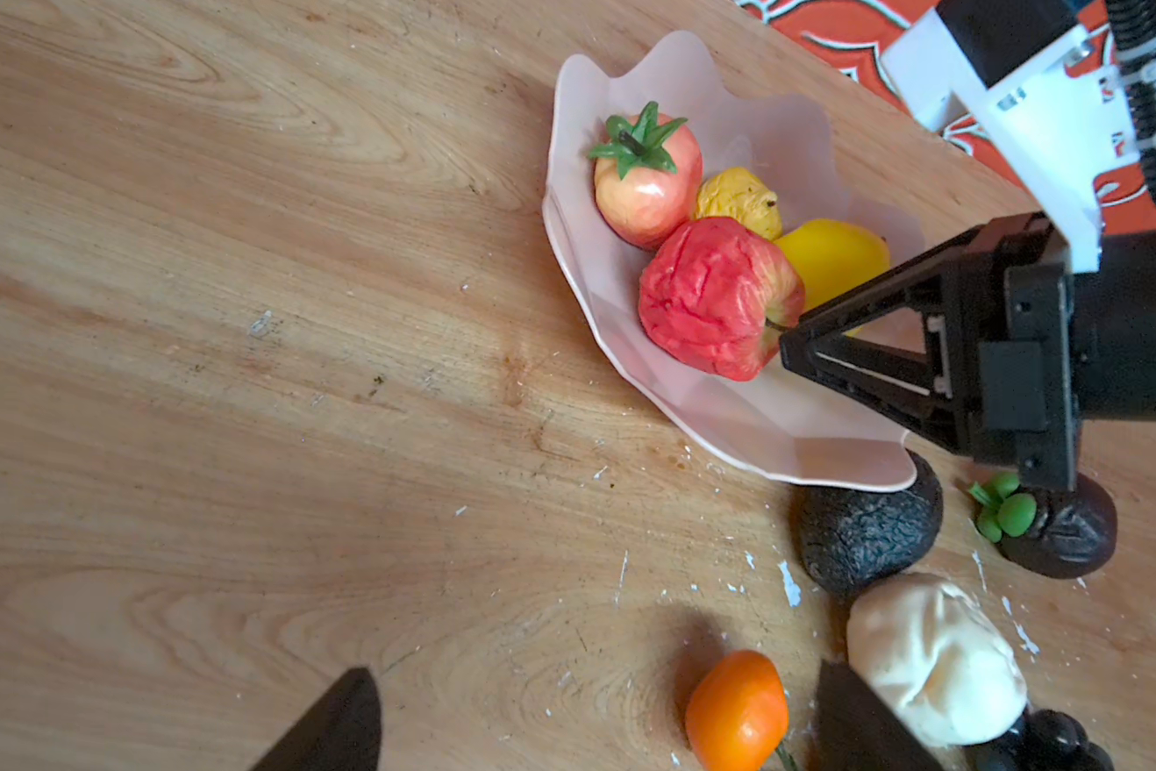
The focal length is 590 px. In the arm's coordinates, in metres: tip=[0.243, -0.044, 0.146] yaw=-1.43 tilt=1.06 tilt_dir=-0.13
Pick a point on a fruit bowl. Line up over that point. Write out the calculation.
Fruit bowl: at (777, 424)
Going straight down, the gripper lands at: (419, 715)
Gap right in the picture ~ 0.160 m
Gap up in the picture ~ 0.123 m
Picture right, in the arm's axes = (cos(yaw), sin(yaw)) = (cos(-1.43), sin(-1.43)) = (0.140, -0.990)
Picture up, in the arm's axes = (-sin(yaw), cos(yaw)) = (0.990, 0.140)
Move = gap right * picture right + gap up * picture up = 0.160 * (0.140, -0.990) + 0.123 * (0.990, 0.140) = (0.144, -0.141) m
Goal = tip + move = (0.243, -0.044) + (0.144, -0.141) = (0.387, -0.185) m
Length of the move = sqrt(0.144**2 + (-0.141)**2) = 0.202 m
Lined up already (within 0.02 m)? 0.202 >= 0.02, so no
